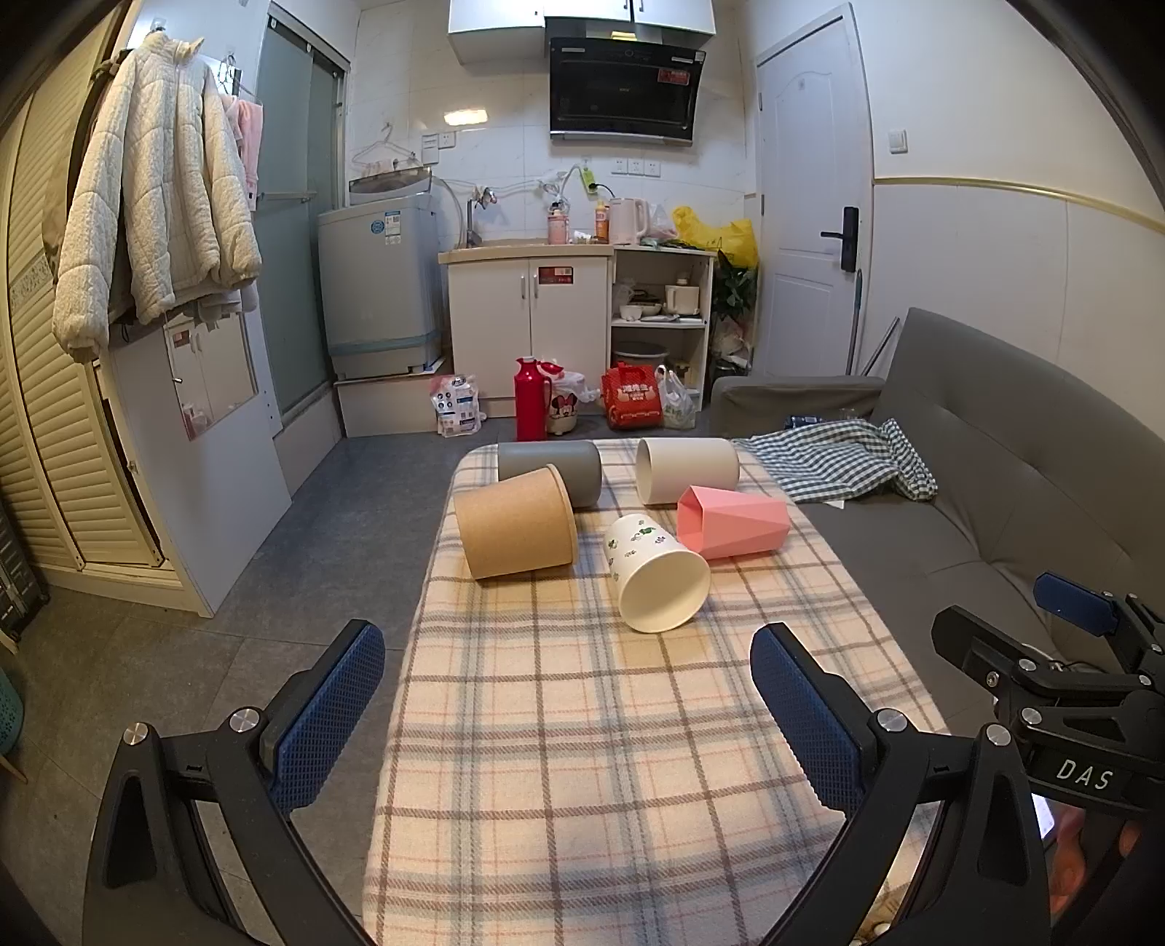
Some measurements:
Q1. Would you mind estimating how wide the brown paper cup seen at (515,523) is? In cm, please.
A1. 8.9cm

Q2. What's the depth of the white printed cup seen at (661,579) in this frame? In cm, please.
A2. 31.6cm

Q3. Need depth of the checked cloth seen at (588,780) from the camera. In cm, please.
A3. 22.9cm

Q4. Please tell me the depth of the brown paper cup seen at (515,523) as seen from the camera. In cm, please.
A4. 35.0cm

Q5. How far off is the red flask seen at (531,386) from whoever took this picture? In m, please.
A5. 1.691m

